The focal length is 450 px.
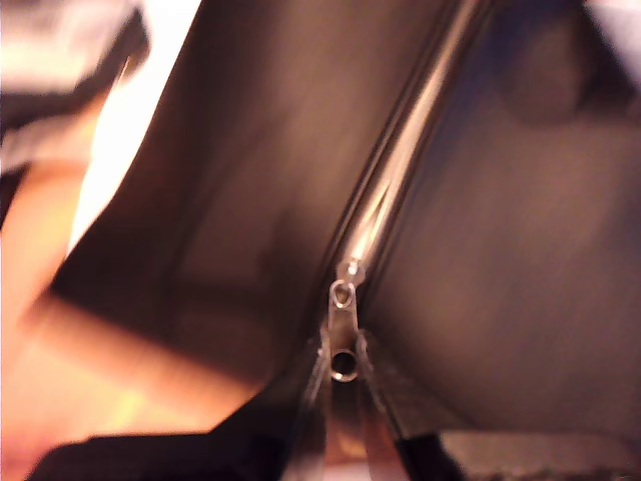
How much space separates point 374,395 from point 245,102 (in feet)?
0.58

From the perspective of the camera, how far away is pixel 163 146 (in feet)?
0.73

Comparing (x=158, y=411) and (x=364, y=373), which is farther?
(x=158, y=411)

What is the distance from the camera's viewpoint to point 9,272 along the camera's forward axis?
20.4cm

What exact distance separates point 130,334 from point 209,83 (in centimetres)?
12.9

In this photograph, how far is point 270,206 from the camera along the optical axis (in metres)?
0.21

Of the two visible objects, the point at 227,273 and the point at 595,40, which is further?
the point at 595,40

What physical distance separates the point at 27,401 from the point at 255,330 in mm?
98

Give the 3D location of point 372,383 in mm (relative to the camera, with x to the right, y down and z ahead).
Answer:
(10, 30, 98)

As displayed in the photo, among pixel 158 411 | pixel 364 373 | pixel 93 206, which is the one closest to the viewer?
pixel 364 373

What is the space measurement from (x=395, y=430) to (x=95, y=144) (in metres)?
0.21

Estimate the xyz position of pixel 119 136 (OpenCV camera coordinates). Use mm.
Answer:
(-102, -54, 224)

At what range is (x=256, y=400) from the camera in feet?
0.30

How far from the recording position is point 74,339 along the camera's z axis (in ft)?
0.64

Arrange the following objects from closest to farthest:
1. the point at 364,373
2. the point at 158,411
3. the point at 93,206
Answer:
the point at 364,373 < the point at 158,411 < the point at 93,206

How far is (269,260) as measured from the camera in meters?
0.20

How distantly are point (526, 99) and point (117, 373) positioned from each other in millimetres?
233

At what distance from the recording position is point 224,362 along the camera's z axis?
7.60 inches

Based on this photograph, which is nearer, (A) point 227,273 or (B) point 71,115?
(A) point 227,273

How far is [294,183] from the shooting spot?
0.21 metres

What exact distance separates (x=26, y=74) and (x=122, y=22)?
53mm

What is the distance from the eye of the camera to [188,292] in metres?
0.20

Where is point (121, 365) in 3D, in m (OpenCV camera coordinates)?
(-0.087, 0.051, 0.193)
